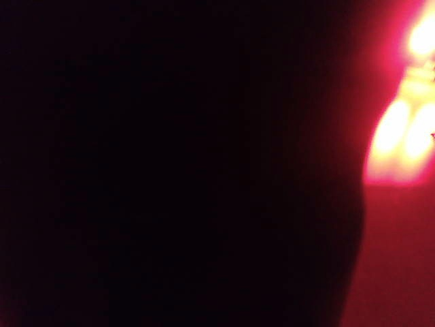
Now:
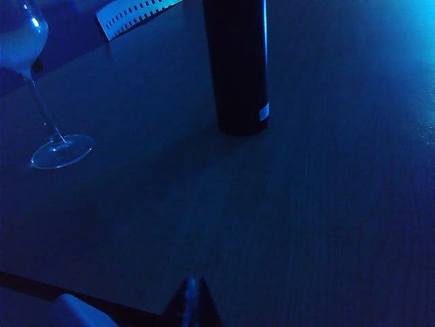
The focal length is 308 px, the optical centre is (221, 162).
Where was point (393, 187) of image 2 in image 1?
out of view
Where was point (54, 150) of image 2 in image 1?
out of view
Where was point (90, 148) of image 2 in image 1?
out of view
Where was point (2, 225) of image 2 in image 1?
out of view
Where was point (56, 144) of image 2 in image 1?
out of view
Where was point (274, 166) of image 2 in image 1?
out of view
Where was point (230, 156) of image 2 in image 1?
out of view
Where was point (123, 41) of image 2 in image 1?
out of view
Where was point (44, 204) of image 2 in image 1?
out of view
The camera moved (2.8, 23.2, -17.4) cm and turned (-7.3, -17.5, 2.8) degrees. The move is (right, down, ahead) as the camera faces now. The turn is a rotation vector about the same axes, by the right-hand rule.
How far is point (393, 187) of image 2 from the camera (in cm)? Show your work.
Match in image 1: out of view, so can't triangulate
Depth ≈ 27.8 cm
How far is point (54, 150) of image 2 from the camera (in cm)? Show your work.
Match in image 1: out of view, so can't triangulate
Depth ≈ 40.3 cm
